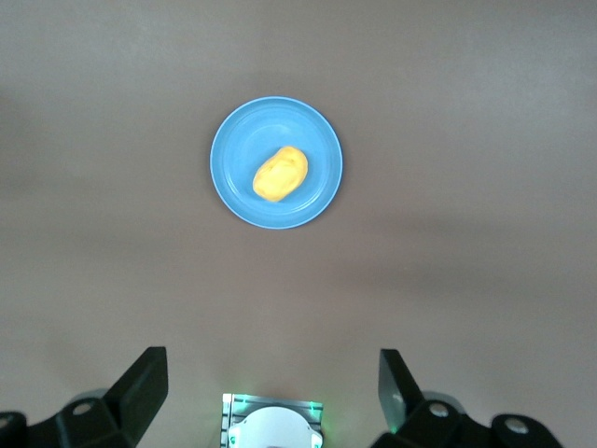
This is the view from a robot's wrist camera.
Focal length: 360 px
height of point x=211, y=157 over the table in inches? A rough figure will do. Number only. 1
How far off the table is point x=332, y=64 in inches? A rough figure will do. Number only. 0
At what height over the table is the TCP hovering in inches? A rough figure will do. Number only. 17
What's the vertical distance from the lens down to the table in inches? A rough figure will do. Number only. 22
